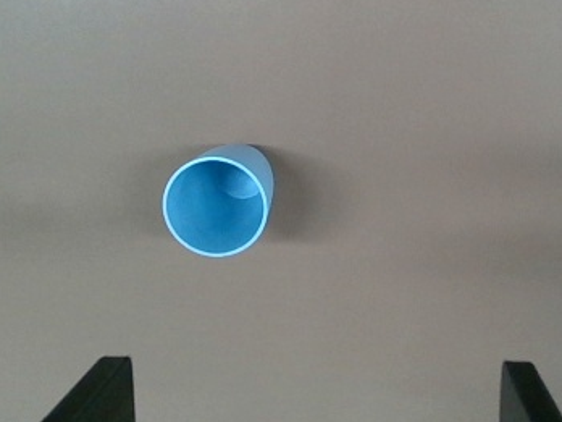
Going 0.3m along the direction the fingers point: short of the light blue cup at [218, 196] still? Answer yes or no. Yes.
Hey, is the hand aimed at the light blue cup at [218, 196] to within about 0.05m? Answer yes or no. No.
